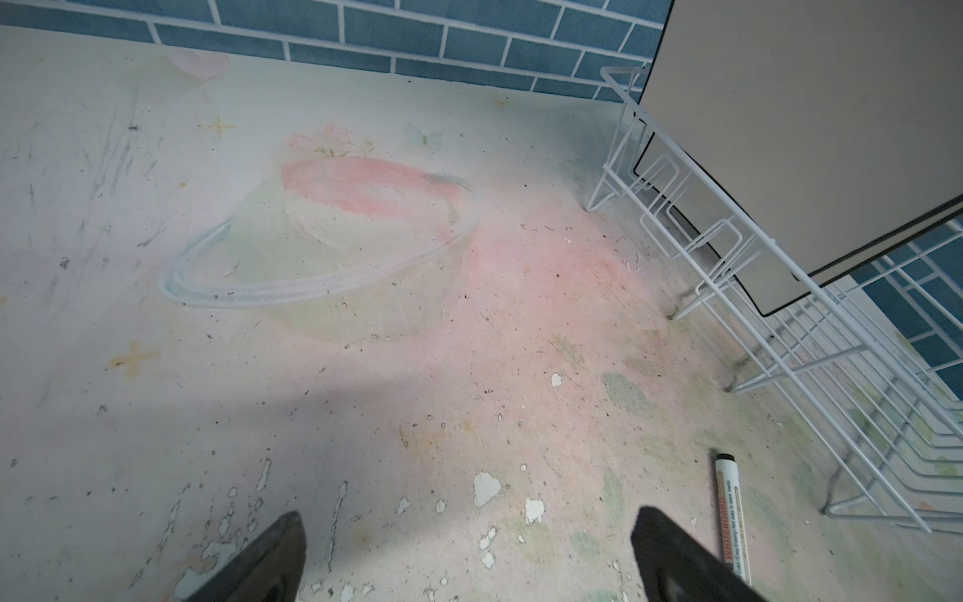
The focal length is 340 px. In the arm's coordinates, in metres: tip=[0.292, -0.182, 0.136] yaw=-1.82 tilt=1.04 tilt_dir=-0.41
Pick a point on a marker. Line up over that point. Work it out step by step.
Marker: pixel (727, 469)
Spot straight below the gripper: (405, 539)
Error right in the image ≈ 0.246 m
Error up in the image ≈ 0.044 m
Image right, in the arm's axes = (cos(yaw), sin(yaw)) = (cos(-1.82), sin(-1.82)) = (-0.247, -0.969)
Image up, in the arm's axes = (-sin(yaw), cos(yaw)) = (0.969, -0.247)
Move = error right × image right + error up × image up = 0.246 × (-0.247, -0.969) + 0.044 × (0.969, -0.247) = (-0.018, -0.249) m
New position = tip + move = (0.292, -0.182) + (-0.018, -0.249) = (0.274, -0.431) m
Distance to move = √((-0.018)² + (-0.249)²) = 0.250 m
Lined up already (within 0.02 m)? 0.250 ≥ 0.02, so no
